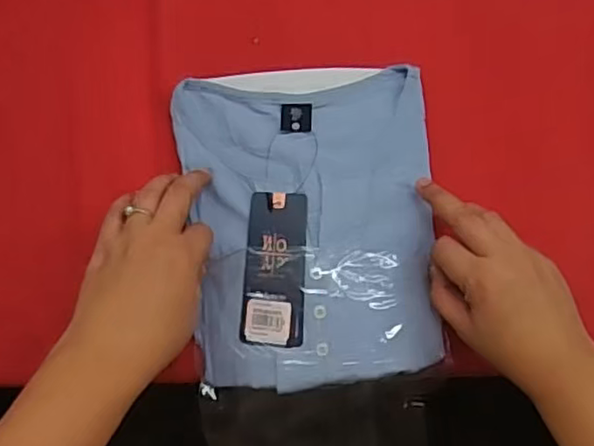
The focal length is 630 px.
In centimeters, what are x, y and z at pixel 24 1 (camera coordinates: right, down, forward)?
(-23.4, -19.0, 54.0)

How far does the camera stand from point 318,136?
51.4cm

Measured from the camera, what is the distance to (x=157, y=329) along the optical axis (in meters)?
0.411

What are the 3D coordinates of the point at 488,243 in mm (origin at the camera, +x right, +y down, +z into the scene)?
(141, 15, 456)

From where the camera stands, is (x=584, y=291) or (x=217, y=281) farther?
(x=584, y=291)

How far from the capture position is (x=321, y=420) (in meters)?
0.495

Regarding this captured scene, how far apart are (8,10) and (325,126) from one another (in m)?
0.289

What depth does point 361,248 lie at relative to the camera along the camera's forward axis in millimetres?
499

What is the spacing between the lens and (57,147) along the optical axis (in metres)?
0.525

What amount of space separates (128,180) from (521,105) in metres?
0.380

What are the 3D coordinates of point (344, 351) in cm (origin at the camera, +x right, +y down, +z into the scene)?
(3.7, 10.0, 48.2)

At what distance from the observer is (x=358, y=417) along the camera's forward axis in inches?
19.60

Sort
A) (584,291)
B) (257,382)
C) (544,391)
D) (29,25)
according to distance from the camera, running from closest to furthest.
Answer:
(544,391) < (257,382) < (29,25) < (584,291)

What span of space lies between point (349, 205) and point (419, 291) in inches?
3.59

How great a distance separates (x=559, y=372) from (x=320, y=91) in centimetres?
28.5

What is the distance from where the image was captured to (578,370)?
1.358 feet

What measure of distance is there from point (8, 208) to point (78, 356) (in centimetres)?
19.6

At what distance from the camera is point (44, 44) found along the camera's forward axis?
1.752ft

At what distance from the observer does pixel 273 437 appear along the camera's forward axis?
0.505m

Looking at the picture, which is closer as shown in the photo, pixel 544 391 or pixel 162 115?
pixel 544 391

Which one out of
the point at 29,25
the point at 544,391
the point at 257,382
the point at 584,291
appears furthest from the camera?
the point at 584,291

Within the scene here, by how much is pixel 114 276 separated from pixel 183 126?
15.8 centimetres
